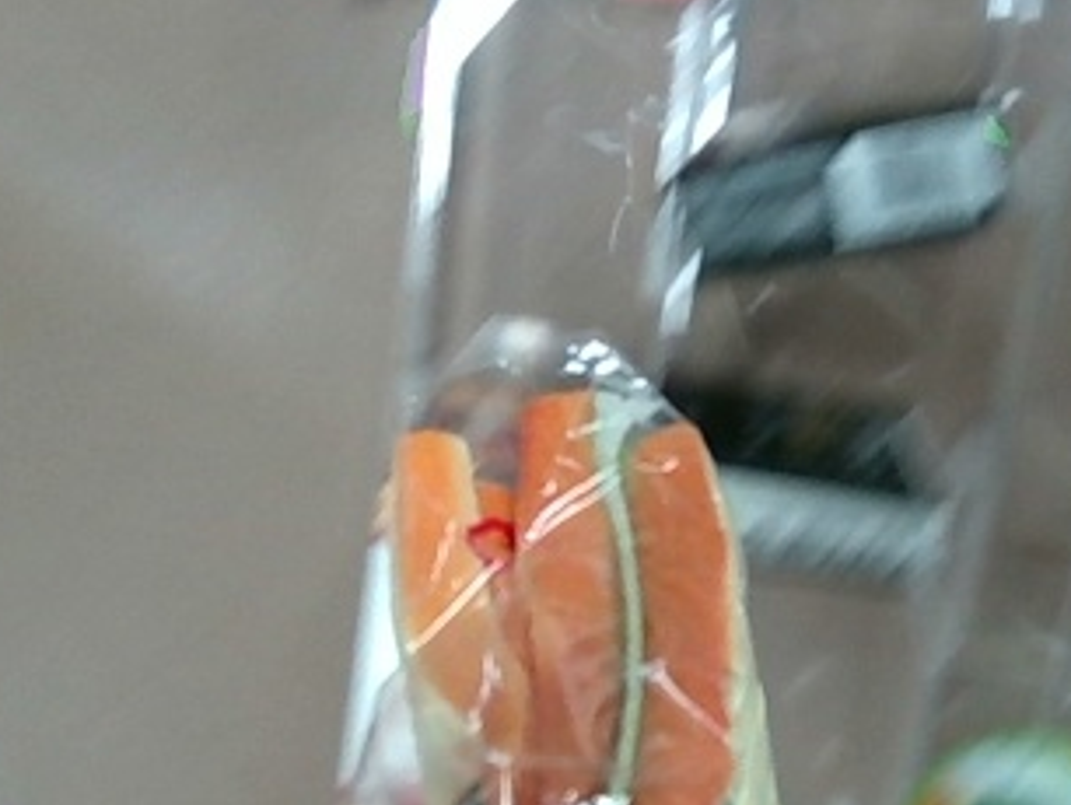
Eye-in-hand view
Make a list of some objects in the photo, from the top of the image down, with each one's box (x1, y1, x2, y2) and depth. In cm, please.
black snack bar: [676, 108, 1008, 276]; 29.7 cm
black snack bar: [665, 378, 948, 581]; 31.6 cm

